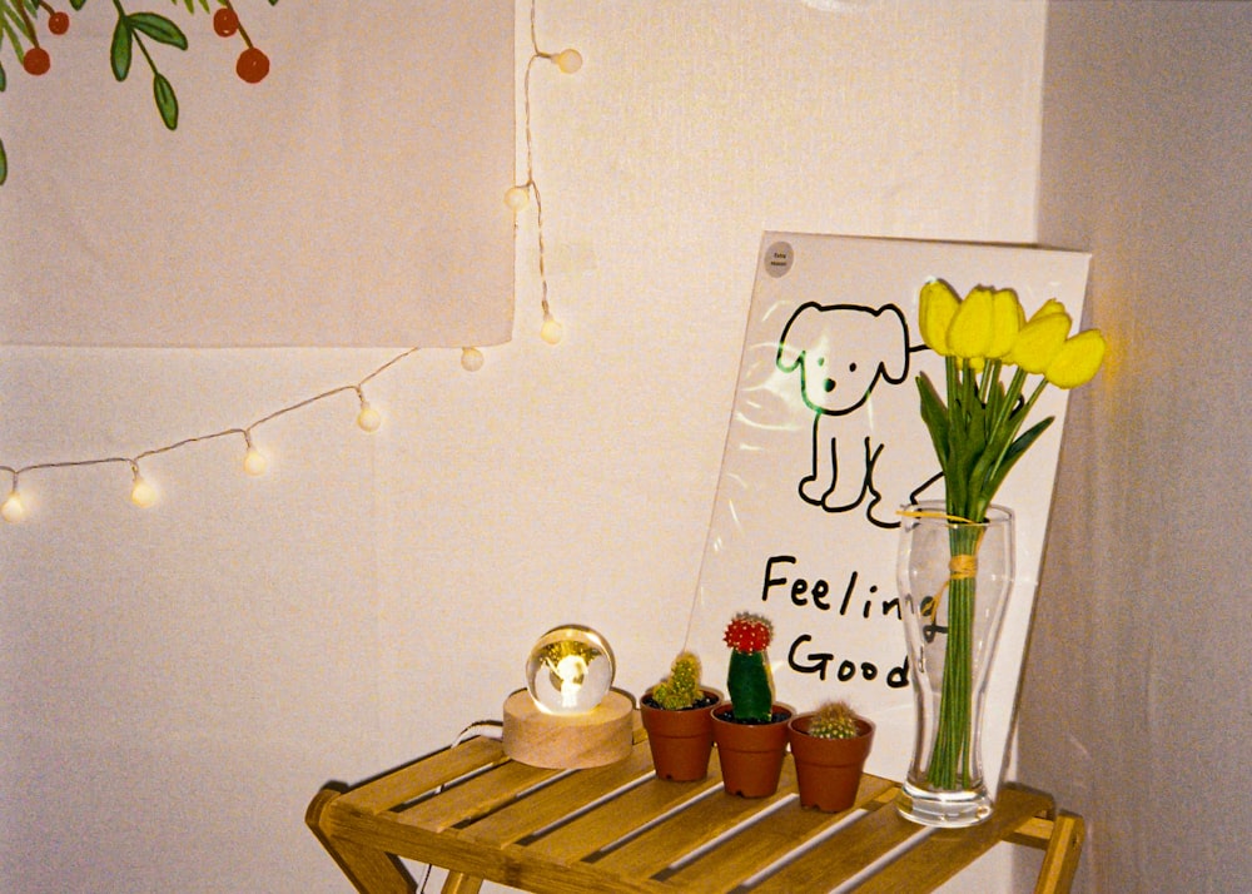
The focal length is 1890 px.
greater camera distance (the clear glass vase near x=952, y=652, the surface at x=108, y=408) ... the surface at x=108, y=408
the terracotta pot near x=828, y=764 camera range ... 115 cm
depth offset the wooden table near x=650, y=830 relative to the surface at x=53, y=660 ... -31 cm
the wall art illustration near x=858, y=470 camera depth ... 126 cm
